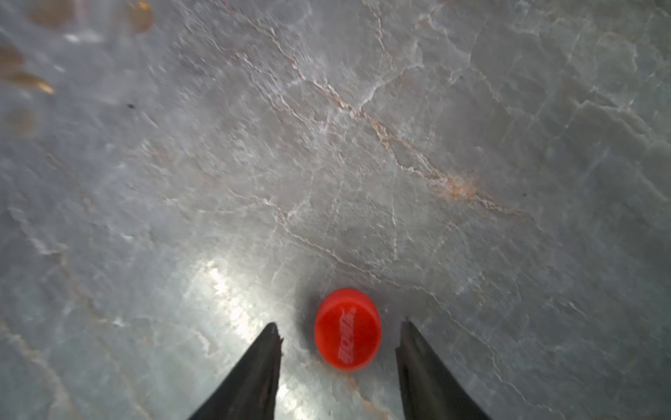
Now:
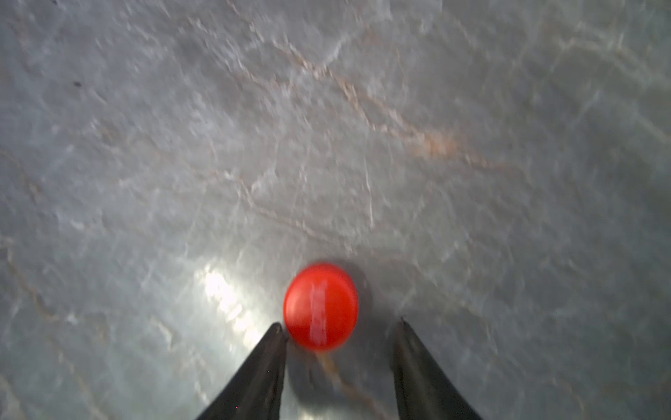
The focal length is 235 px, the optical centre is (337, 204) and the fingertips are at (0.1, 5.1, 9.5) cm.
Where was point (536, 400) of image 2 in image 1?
out of view
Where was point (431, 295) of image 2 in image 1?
[445, 324]
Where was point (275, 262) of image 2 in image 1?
[306, 284]
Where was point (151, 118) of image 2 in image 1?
[198, 143]
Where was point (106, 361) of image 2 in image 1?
[149, 363]
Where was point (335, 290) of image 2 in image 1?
[362, 315]
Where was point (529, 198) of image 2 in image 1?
[538, 243]
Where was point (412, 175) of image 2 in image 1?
[434, 215]
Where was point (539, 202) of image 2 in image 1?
[547, 247]
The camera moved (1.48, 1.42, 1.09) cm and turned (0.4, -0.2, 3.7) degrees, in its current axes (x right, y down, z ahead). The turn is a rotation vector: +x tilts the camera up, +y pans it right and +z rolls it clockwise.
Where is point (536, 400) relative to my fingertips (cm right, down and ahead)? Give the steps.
Match in image 1: out of view, so can't triangulate
Depth by eye ≈ 9.2 cm
Right of the camera ≈ 7.8 cm
Down from the camera ≈ 7.1 cm
From the fingertips = (right, down, depth) - fingertips = (7.8, 7.1, 9.2) - (0.1, 5.1, 9.5) = (7.7, 2.0, -0.3) cm
Would the fingertips close on that exact spot? no
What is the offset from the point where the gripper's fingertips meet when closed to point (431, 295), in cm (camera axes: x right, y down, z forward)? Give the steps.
Match in image 1: (445, 324)
Lens distortion: small, but non-square pixels can throw off triangulation
Depth by eye ≈ 9.7 cm
Right of the camera ≈ 3.9 cm
Down from the camera ≈ 3.5 cm
From the fingertips = (right, down, depth) - fingertips = (3.9, 3.5, 9.7) - (0.1, 5.1, 9.5) = (3.8, -1.6, 0.2) cm
Would the fingertips close on that exact spot? maybe
